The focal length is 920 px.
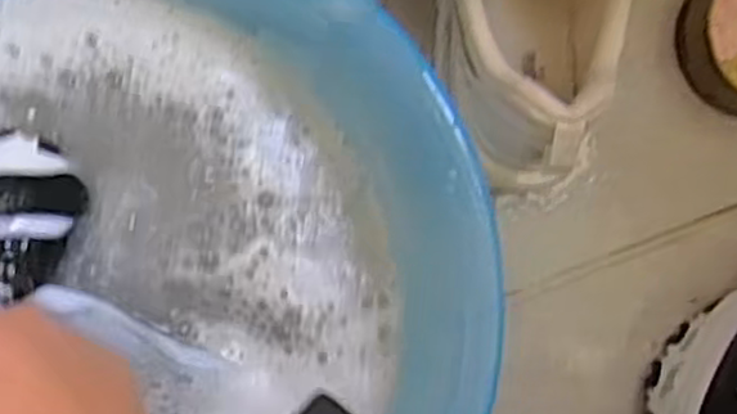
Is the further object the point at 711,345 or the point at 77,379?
the point at 711,345

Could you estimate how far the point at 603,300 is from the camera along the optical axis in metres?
0.594

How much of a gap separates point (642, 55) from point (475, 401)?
267 mm

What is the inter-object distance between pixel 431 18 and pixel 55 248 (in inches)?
9.95

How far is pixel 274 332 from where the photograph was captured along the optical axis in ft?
1.593

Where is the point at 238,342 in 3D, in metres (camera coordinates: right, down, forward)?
(-0.069, 0.072, 0.483)

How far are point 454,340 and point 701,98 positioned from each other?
9.72 inches

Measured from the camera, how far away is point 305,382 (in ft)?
1.586

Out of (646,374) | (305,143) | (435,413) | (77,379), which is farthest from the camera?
(646,374)

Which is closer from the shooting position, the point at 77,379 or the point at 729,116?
the point at 77,379

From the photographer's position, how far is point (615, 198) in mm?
596

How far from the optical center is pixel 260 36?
486 millimetres

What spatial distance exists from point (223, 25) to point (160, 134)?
66 millimetres

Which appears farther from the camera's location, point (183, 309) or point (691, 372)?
point (691, 372)

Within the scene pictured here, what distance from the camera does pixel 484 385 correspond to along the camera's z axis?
0.433m

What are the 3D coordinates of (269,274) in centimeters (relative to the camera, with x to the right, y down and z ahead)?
(-5.3, 3.6, 48.5)

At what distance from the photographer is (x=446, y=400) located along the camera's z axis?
1.446ft

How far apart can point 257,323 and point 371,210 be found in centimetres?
8.7

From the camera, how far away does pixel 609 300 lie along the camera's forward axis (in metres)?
0.591

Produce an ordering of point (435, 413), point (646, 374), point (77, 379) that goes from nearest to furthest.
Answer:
point (77, 379) → point (435, 413) → point (646, 374)

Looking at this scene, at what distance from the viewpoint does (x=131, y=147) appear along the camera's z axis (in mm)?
473

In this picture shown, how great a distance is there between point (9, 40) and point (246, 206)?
14.4cm

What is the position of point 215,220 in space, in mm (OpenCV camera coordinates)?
(-80, 7, 477)
